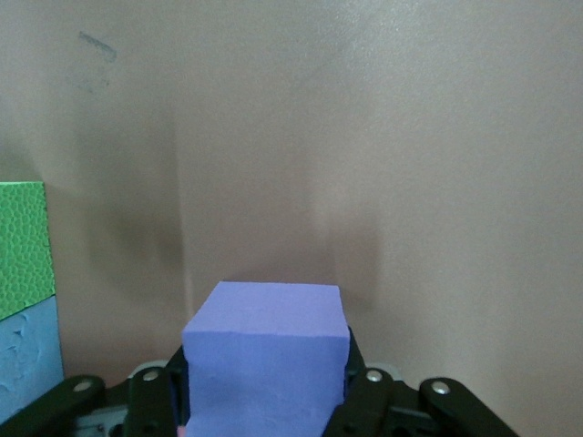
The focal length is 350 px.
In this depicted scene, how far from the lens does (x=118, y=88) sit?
16.8 cm

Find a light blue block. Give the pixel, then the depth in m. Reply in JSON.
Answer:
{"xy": [27, 355], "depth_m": 0.167}

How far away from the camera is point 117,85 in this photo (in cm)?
16.8

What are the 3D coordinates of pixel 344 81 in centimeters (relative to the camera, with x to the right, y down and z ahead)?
(2.3, -6.5, 16.2)

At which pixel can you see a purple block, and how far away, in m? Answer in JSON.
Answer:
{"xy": [267, 355], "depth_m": 0.120}

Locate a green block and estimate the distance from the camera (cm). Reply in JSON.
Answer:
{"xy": [21, 246], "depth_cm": 16.3}

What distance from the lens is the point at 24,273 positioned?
0.540 ft

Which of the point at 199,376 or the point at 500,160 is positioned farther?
the point at 500,160

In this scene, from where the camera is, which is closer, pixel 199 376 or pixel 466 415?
pixel 466 415

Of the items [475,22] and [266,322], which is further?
[475,22]

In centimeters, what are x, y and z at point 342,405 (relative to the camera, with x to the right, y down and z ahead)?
(1.3, 4.9, 9.3)

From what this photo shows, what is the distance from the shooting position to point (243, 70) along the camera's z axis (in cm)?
16.3

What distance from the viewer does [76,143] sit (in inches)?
6.80

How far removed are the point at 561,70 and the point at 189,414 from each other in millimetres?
210

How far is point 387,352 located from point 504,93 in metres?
0.135

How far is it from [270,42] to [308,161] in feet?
0.187

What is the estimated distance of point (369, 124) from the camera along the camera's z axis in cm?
16.4

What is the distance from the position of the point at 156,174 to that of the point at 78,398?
0.103m

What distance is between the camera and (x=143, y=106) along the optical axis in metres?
0.168

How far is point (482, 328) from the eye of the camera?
0.172 meters
